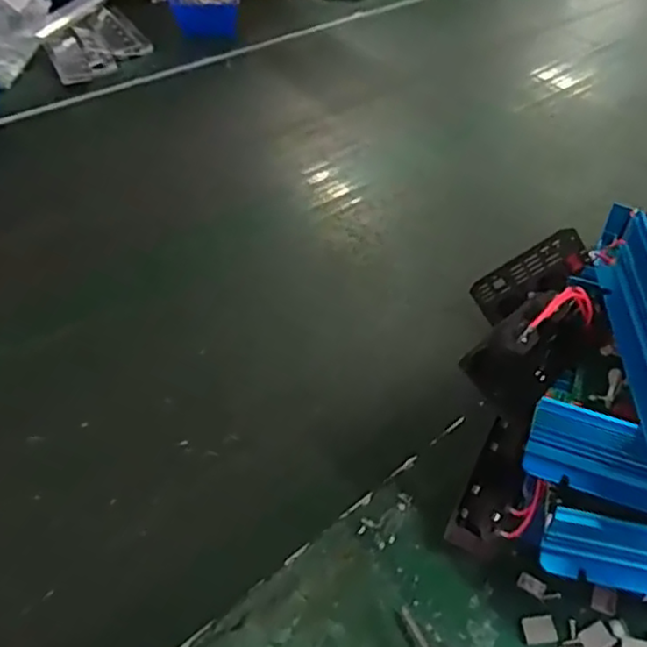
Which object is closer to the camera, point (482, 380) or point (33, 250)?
point (482, 380)

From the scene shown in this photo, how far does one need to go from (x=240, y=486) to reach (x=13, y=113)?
74.3cm

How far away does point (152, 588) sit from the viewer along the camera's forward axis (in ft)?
1.787

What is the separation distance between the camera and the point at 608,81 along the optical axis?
3.808 feet

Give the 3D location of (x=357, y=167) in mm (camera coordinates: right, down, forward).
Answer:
(52, -229, 967)

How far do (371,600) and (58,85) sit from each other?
93.8cm

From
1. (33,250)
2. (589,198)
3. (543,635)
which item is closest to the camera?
(543,635)

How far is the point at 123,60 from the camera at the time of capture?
1161mm

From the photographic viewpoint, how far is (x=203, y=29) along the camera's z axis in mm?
1210

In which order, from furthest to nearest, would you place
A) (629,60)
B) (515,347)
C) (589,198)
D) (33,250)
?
(629,60)
(589,198)
(33,250)
(515,347)

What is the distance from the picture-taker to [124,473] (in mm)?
621

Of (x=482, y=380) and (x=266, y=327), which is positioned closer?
(x=482, y=380)

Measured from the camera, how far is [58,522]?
59.6cm

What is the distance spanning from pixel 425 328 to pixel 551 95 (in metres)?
0.644

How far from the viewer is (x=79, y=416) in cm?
66.8

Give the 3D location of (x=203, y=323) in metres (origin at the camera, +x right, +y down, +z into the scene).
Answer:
(-0.124, -0.002, 0.745)

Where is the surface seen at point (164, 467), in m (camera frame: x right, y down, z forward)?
(-0.136, 0.125, 0.628)

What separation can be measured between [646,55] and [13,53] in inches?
45.27

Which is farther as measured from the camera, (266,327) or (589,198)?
(589,198)

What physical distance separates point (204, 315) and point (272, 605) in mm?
328

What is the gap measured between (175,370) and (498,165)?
0.556 metres

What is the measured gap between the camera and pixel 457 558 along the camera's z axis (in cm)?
54.6

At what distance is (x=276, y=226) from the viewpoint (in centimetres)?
86.8
